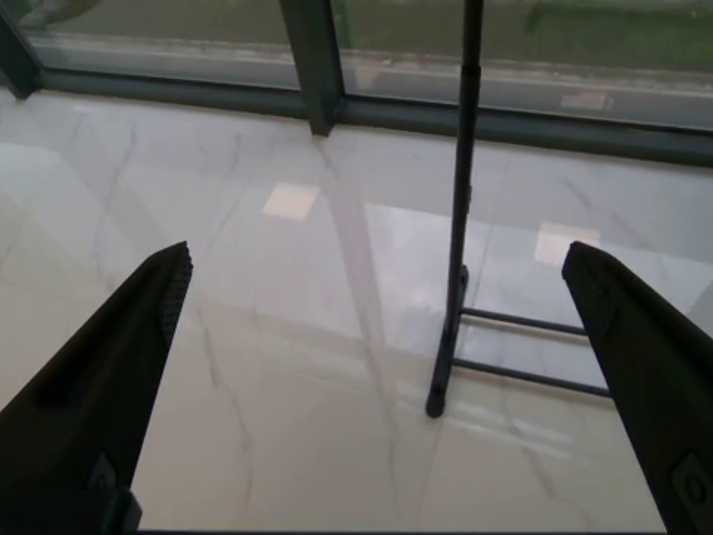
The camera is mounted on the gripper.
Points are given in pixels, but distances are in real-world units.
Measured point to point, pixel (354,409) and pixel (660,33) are 1.2 m apart.
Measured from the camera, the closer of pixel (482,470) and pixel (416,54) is pixel (482,470).
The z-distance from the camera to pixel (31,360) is 1.3 m.
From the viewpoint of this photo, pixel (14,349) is 1.3 m away.
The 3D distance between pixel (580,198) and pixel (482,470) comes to 0.8 m.
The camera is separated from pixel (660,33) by 1.2 m.
